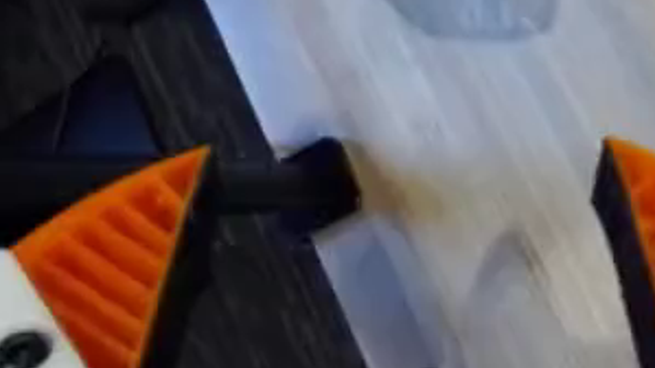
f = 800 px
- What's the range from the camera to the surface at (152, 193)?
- approximately 0.164 m
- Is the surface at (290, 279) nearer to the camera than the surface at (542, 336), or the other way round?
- the surface at (542, 336)
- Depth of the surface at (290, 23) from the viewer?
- approximately 0.475 m
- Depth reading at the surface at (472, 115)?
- approximately 0.423 m
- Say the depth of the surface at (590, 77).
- approximately 0.394 m
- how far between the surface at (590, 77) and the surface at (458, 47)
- approximately 0.073 m
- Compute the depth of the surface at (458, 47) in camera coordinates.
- approximately 0.426 m
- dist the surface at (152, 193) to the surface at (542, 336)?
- approximately 0.291 m
